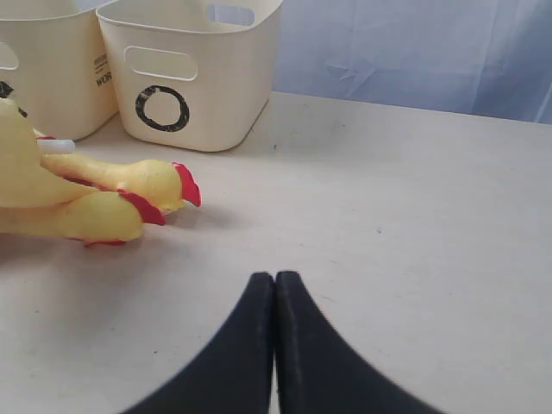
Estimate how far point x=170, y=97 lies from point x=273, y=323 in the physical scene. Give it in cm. 41.5
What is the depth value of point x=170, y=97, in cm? 47.1
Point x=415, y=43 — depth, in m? 0.725
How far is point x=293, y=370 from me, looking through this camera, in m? 0.071
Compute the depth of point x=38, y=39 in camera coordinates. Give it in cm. 42.5
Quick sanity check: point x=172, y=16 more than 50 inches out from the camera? no
